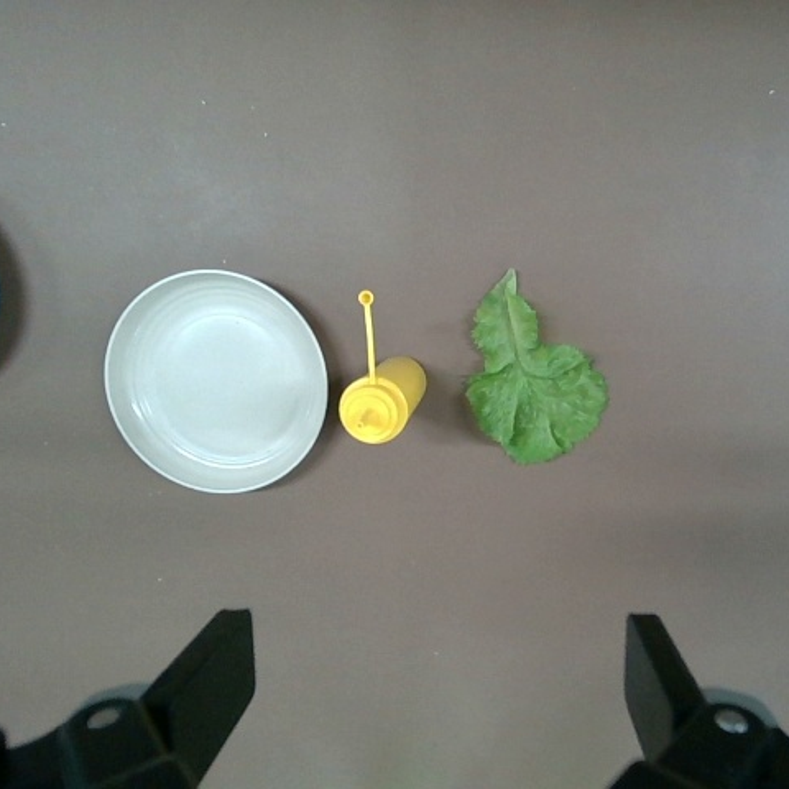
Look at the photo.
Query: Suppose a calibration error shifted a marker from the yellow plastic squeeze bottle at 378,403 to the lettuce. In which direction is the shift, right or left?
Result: right
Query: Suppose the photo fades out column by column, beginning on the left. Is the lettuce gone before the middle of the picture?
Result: no
